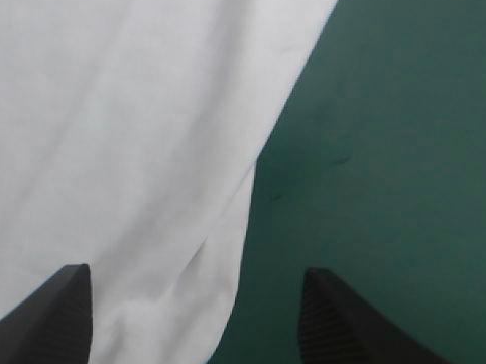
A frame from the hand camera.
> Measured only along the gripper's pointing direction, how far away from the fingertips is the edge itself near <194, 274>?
9.6 centimeters
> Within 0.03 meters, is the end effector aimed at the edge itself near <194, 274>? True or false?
false
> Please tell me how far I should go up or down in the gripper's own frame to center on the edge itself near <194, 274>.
5.3 centimeters down
